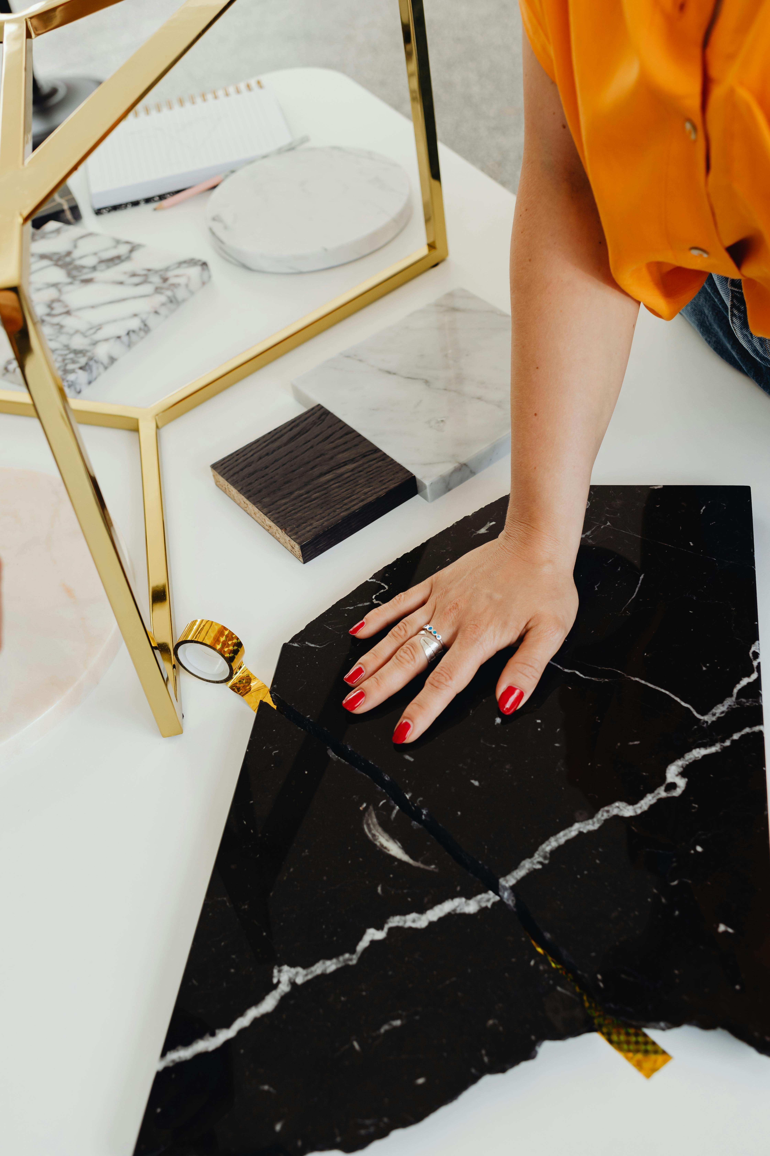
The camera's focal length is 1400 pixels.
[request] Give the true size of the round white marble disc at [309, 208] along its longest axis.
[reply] 0.18 metres.
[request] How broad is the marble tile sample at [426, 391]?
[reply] 0.16 metres.
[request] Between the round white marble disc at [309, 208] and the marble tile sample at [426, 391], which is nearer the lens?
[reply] The marble tile sample.
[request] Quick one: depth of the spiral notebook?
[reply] 1.32 metres.
